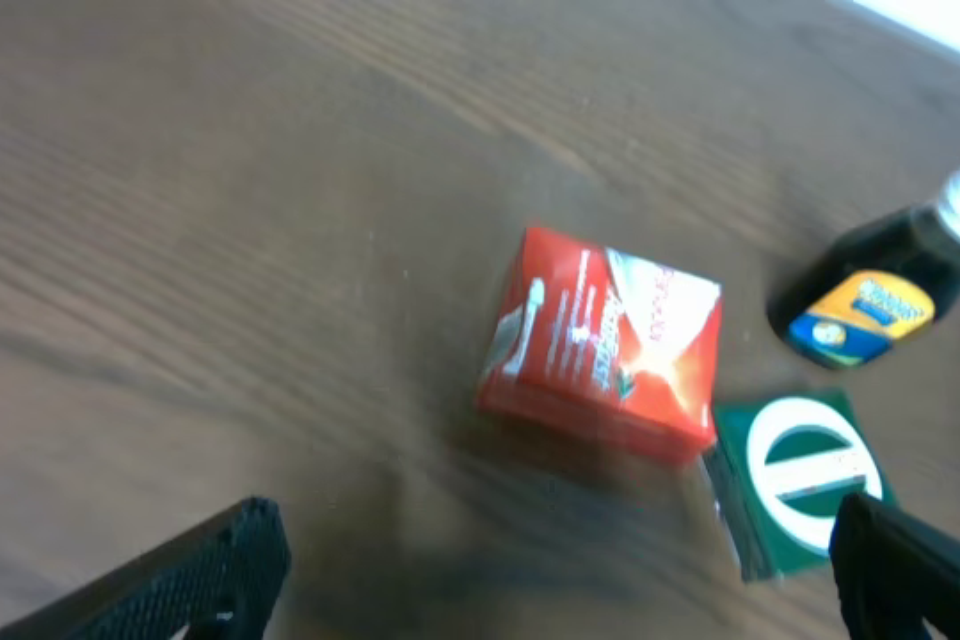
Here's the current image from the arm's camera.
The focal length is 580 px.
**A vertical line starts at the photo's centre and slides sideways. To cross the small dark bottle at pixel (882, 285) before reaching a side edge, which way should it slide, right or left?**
right

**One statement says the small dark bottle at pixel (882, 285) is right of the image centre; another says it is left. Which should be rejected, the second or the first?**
the second

